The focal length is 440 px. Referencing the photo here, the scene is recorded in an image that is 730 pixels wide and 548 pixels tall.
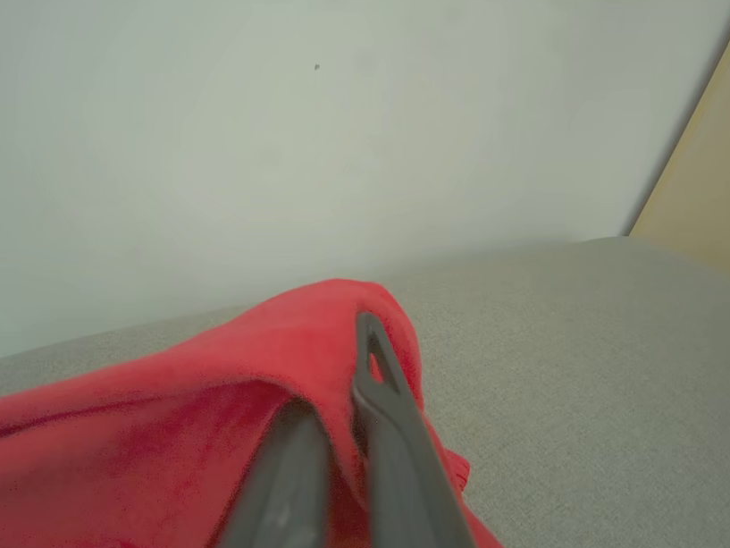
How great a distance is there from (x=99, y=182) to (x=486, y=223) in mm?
558

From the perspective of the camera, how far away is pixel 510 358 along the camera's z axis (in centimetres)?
34.3

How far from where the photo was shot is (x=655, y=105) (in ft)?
2.631

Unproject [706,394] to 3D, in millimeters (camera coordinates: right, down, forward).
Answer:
(279, 99, 348)

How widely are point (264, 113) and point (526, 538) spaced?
42.4 cm

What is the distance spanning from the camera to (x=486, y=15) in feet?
1.702

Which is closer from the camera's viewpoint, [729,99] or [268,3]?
[268,3]

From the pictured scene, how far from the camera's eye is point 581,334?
0.388 m

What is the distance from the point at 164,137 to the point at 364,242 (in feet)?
0.955

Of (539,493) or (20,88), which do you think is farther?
(20,88)

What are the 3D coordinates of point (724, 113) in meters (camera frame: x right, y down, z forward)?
(0.720, -0.323, 0.855)

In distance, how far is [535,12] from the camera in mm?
552

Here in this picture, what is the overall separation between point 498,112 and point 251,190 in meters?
0.363

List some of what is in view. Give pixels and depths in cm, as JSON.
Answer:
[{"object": "seat", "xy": [641, 406], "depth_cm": 32.3}]

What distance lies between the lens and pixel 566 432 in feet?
0.949

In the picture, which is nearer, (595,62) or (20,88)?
(20,88)

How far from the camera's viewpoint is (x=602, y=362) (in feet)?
1.178

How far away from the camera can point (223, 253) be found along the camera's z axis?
514 millimetres
